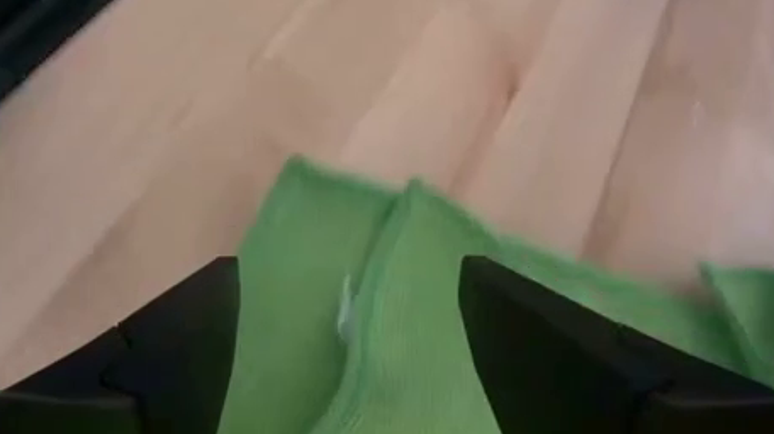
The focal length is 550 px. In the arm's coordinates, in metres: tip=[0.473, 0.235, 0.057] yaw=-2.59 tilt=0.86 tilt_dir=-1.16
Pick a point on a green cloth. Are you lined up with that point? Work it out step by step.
Green cloth: at (357, 407)
Going straight down, the gripper lands at: (304, 345)
Error right in the picture ≈ 0.016 m
Error up in the picture ≈ -0.018 m
Picture right, in the arm's axes = (cos(yaw), sin(yaw)) = (cos(-2.59), sin(-2.59)) = (-0.852, -0.524)
Picture up, in the arm's axes = (-sin(yaw), cos(yaw)) = (0.524, -0.852)
Move = error right × picture right + error up × picture up = 0.016 × (-0.852, -0.524) + (-0.018) × (0.524, -0.852) = (-0.023, 0.007) m
Goal = tip + move = (0.473, 0.235) + (-0.023, 0.007) = (0.450, 0.242) m
Distance to move = √((-0.023)² + 0.007²) = 0.024 m
Lined up (within 0.02 m)? 0.024 ≥ 0.02, so no
